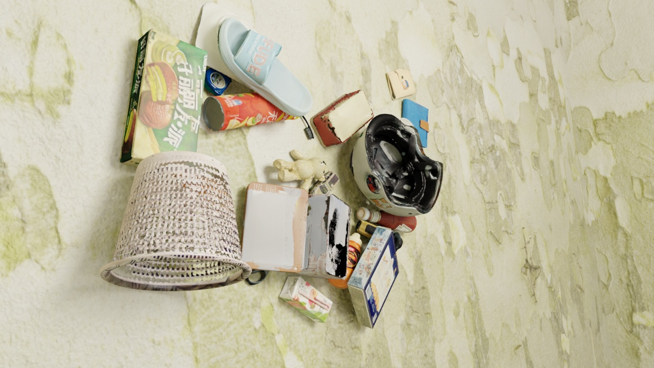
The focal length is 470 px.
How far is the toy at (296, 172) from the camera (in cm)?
105.2
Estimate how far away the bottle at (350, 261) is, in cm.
113.1
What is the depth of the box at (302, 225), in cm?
99.6
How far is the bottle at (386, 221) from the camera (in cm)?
125.4
